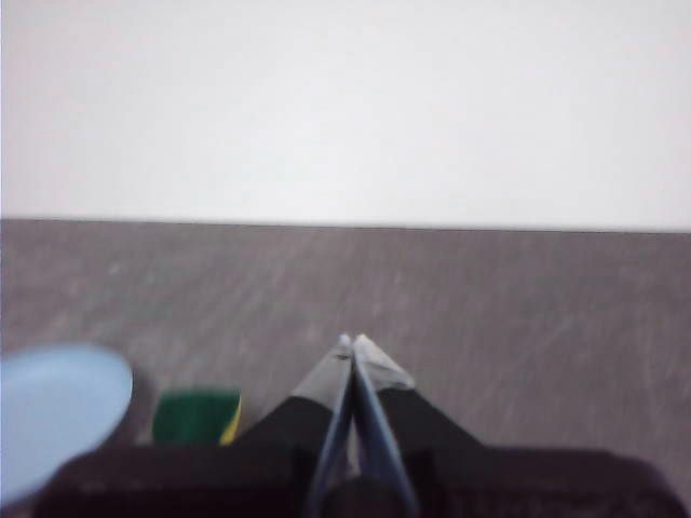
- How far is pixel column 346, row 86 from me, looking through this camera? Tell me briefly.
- It's 75.7 cm away.
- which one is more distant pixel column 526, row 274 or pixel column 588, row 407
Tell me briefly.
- Pixel column 526, row 274 is more distant.
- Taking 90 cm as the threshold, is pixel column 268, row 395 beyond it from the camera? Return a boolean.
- false
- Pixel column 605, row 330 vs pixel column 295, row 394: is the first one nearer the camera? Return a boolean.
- false
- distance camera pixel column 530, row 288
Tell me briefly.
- About 60.5 cm from the camera.
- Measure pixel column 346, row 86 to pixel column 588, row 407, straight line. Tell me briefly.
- I get 56.2 cm.
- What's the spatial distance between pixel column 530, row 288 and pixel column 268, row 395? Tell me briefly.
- I'd say 34.7 cm.
